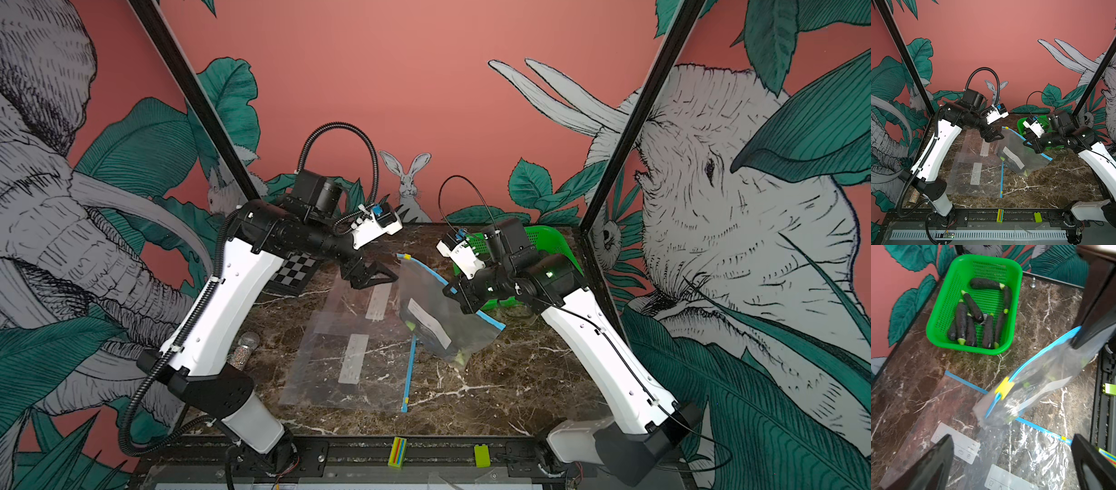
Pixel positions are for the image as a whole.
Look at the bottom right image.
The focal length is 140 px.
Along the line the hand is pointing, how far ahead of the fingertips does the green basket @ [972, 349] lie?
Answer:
Approximately 30.6 centimetres.
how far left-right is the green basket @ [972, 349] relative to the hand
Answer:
Left 11.3 centimetres.
